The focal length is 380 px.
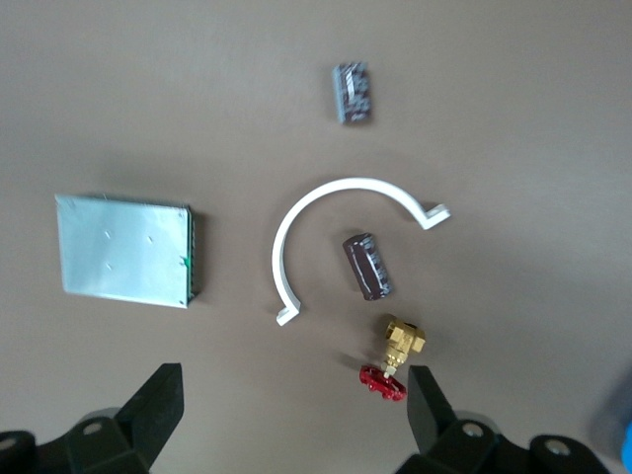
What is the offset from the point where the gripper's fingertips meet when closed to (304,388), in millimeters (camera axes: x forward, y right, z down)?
(266, -6, 104)

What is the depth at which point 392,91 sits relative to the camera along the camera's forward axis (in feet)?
1.148

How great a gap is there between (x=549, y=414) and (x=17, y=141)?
63.2 cm

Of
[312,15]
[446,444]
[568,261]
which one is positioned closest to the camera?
[446,444]

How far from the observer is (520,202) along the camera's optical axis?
0.364m

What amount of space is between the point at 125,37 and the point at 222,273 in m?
0.244

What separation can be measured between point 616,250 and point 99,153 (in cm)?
52.1

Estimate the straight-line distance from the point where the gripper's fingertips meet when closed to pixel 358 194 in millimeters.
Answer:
242

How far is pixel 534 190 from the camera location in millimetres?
361

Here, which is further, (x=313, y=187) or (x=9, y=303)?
(x=9, y=303)

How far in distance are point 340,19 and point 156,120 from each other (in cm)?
19.8

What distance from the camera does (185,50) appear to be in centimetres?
35.5

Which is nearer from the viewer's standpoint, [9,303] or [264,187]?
[264,187]

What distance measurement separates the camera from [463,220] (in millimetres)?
373

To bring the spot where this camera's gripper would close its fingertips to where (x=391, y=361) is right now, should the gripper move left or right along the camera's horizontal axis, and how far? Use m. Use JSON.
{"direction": "right", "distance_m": 0.083}

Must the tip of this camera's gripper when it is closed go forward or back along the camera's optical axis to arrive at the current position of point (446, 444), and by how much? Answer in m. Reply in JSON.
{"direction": "back", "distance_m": 0.065}

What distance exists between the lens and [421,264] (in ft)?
1.269

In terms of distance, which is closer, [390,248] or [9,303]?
[390,248]

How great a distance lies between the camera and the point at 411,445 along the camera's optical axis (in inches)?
17.26

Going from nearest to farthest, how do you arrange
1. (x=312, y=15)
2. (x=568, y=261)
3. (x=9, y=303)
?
1. (x=312, y=15)
2. (x=568, y=261)
3. (x=9, y=303)

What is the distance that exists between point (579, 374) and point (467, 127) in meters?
0.286

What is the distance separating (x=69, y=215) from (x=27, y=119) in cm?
11.3

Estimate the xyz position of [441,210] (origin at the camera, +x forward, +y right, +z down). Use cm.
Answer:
(35.1, 11.3, -2.8)

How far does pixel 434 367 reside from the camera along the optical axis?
0.412 m

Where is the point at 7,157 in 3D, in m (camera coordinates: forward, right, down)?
(0.392, -0.322, -0.087)

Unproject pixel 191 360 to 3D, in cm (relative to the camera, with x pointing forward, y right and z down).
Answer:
(43.3, -14.6, 13.6)

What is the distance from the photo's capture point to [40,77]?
1.216 feet
